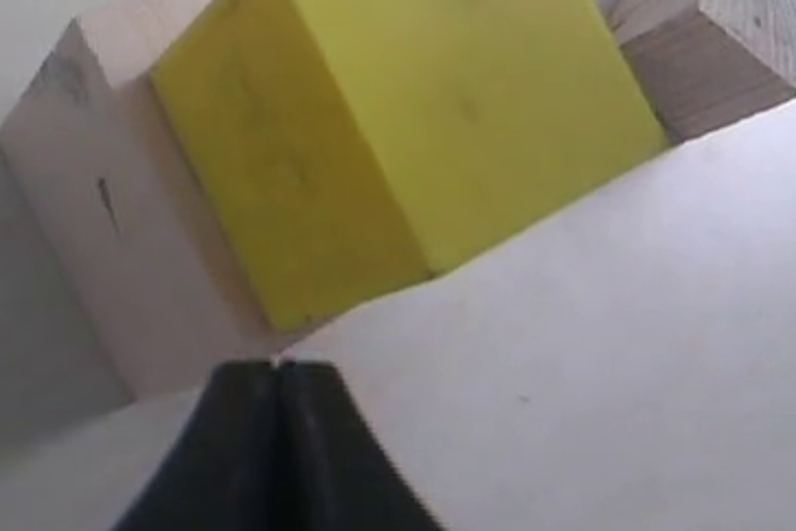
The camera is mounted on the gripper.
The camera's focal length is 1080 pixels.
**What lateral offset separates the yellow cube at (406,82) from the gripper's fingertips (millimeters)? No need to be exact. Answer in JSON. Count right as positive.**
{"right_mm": 20}

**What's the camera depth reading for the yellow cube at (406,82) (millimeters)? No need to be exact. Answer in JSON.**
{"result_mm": 174}

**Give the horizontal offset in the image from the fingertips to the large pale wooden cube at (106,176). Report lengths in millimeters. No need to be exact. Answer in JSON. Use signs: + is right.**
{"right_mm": -39}

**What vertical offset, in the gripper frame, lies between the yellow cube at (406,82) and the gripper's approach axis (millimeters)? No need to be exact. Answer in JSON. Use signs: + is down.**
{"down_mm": -22}

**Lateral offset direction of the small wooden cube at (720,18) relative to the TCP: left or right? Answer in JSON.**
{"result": "right"}

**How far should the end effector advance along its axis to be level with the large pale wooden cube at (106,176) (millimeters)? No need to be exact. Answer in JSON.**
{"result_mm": 120}

